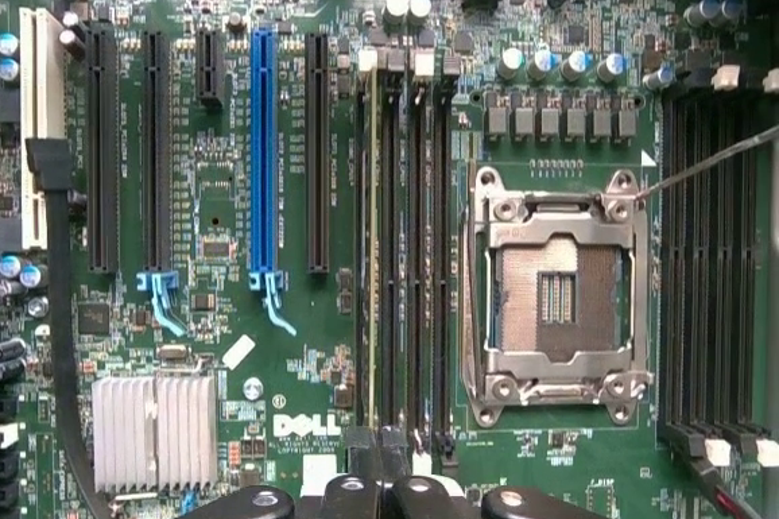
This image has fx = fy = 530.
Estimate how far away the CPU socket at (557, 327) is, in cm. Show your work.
Actual size ≈ 8.5 cm
Endpoints: (557, 193), (557, 405)
Size in the image = 405 - 193 = 212 px
Depth = focal length × actual size / size in the image = 530 × 8.5 / 212 = 21.2 cm
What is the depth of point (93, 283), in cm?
20.8
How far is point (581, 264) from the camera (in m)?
0.214
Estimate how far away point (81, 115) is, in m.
0.206
